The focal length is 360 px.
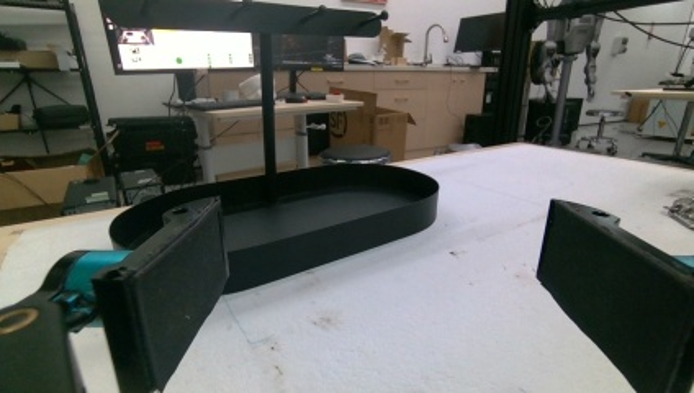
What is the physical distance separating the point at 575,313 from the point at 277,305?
17.1 cm

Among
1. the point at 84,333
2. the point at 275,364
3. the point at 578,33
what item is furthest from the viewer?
the point at 578,33

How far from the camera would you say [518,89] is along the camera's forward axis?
4.584 ft

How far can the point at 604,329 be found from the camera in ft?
0.246

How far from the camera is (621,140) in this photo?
4.031 metres

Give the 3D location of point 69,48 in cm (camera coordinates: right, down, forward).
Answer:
(-183.5, -97.5, 233.5)

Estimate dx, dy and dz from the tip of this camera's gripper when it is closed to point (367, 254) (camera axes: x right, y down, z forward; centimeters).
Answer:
(0.7, 4.1, 16.9)

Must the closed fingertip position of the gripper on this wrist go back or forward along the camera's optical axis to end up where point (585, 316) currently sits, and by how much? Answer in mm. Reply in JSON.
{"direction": "back", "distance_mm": 31}

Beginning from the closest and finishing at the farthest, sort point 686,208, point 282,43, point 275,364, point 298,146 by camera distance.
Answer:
1. point 275,364
2. point 686,208
3. point 282,43
4. point 298,146

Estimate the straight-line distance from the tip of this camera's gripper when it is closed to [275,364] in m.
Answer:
0.109

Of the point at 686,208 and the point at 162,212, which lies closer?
the point at 162,212

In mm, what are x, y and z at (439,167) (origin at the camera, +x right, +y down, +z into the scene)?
(143, -41, 539)

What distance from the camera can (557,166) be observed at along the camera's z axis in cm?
55.2

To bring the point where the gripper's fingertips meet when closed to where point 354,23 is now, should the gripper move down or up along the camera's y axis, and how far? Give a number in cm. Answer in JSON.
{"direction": "up", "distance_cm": 17.9}

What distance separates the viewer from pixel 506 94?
142.0cm

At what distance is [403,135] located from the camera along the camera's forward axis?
2.453m

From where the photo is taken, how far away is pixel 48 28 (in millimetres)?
2266

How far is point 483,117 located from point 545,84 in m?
0.748

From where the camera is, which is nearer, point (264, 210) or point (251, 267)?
point (251, 267)

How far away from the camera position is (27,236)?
1.029 ft

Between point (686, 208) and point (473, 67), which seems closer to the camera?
point (686, 208)

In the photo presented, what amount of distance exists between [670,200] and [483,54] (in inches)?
135.60

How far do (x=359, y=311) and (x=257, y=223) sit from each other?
0.532 feet

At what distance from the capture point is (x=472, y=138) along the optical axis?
3.333 m

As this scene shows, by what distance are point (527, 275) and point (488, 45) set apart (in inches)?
136.75

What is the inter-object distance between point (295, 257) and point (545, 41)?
352.3 centimetres

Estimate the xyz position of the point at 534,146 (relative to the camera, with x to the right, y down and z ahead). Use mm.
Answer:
(369, -95, 690)
